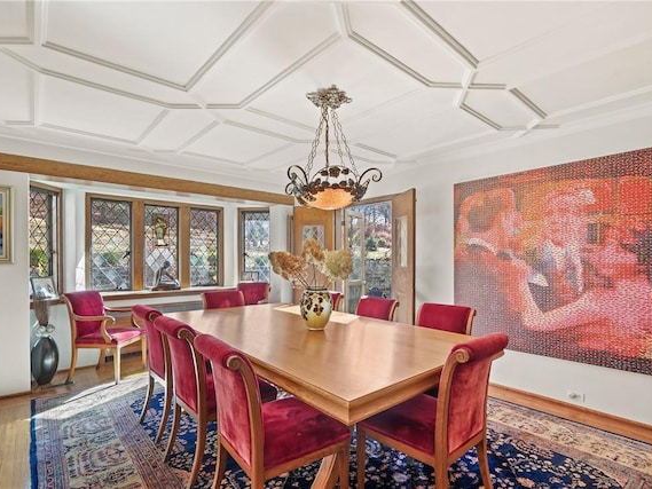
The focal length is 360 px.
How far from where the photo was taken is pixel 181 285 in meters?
5.48

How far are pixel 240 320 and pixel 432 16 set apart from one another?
243 centimetres

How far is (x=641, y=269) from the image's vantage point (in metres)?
2.59

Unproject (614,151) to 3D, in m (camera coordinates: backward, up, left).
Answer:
(-2.76, 0.73, -2.27)

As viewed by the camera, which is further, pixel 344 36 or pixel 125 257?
pixel 125 257

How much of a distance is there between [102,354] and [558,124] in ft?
17.3

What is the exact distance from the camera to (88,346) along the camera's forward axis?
12.3 feet

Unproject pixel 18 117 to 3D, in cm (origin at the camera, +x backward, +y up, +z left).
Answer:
(-287, 101, 243)

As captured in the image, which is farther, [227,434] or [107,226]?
[107,226]

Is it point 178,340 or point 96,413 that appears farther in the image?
point 96,413

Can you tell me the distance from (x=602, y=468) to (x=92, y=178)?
4.82 meters

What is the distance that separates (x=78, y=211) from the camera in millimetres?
4610

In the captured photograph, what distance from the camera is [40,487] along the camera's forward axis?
2015 millimetres

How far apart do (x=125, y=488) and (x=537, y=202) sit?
3.67 metres

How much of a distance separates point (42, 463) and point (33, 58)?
7.91ft

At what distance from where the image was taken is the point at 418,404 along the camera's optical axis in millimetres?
1947

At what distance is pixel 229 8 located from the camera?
1558 mm

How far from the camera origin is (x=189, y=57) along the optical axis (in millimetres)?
1958

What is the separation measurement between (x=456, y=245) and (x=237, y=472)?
2.86 meters

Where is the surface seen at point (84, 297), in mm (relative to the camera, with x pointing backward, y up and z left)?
(-3956, -577, 2645)

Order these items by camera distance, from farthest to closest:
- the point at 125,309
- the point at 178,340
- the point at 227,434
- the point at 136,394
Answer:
the point at 125,309 > the point at 136,394 > the point at 178,340 > the point at 227,434

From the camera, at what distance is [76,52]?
193cm

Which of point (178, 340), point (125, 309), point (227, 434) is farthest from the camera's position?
point (125, 309)
